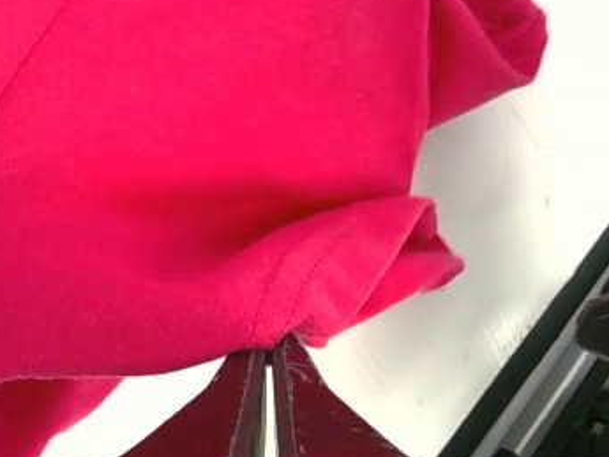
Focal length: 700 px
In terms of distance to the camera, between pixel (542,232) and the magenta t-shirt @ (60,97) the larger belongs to pixel (542,232).
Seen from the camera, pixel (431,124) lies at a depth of 22.7 cm.
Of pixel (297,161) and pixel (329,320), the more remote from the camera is pixel (297,161).
